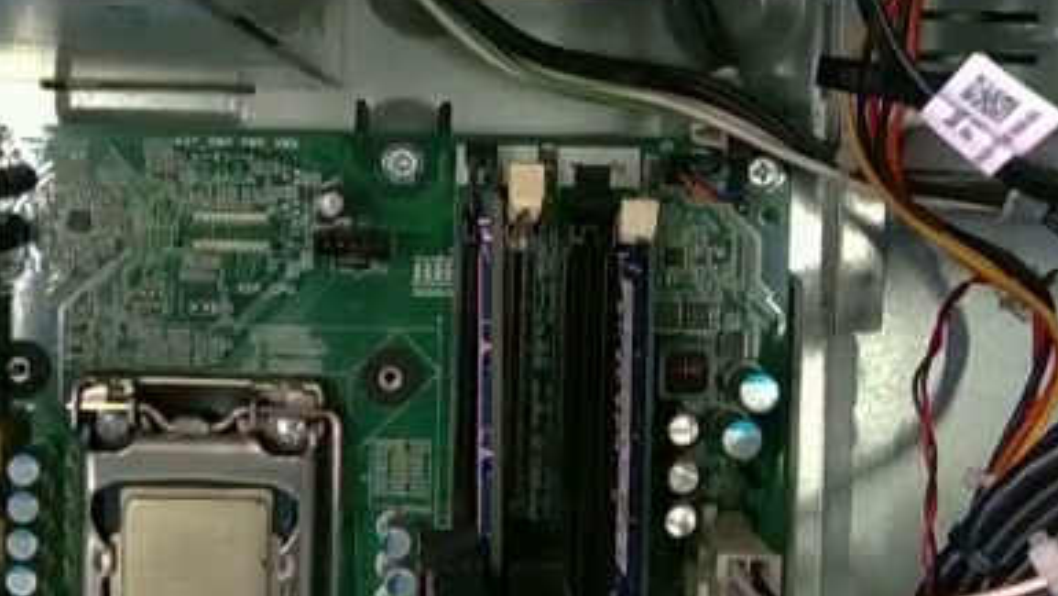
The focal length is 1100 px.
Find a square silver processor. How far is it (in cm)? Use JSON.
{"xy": [190, 589], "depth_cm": 21.3}
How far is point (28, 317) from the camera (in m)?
0.218
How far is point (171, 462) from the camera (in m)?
0.213
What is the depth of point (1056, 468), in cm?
16.2
